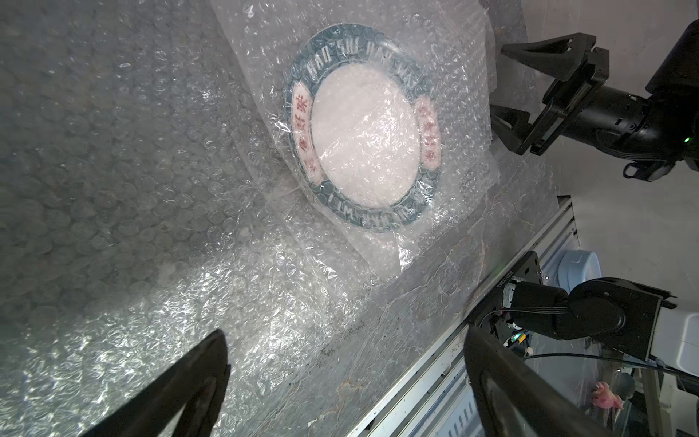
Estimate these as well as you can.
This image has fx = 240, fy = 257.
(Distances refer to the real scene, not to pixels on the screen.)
Operator: How much distance lies between pixel x=476, y=348 and pixel x=168, y=375, point to point? Spell it out.
Robot: One hundred one millimetres
Operator: How much distance lies between pixel x=277, y=190 and pixel x=227, y=118, point to point? Spell it out.
Robot: Fifty-nine millimetres
Operator: How much distance lies between pixel x=204, y=294 and pixel x=418, y=94, point to point? Spell it out.
Robot: Two hundred eighty millimetres
Operator: I need the depth offset of pixel x=277, y=190 relative to pixel x=476, y=348, please. Spell it out.
Robot: One hundred four millimetres
Operator: For this image, determine the depth of pixel x=227, y=118. Spell it out.
Robot: One hundred seventy-seven millimetres
Operator: What's farther from the viewpoint: pixel x=204, y=294 or pixel x=418, y=94?
Robot: Pixel x=418, y=94
Operator: ok so pixel x=168, y=375 and pixel x=148, y=197, which one is further away from the camera in this shot
Robot: Pixel x=148, y=197
